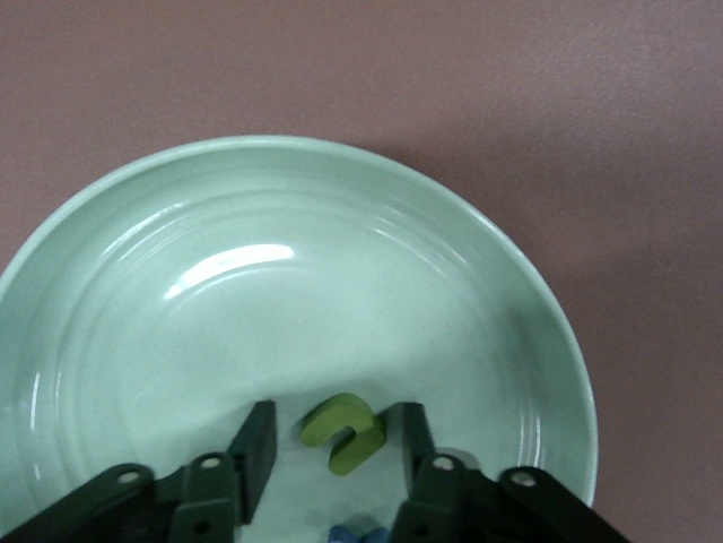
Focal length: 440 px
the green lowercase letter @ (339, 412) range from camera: 15.1 centimeters
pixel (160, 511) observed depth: 10.5 centimeters
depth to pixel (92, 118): 14.9 centimeters
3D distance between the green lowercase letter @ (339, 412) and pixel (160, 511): 6.2 centimeters
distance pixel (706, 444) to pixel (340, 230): 15.4 centimeters
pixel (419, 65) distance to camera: 14.2 centimeters
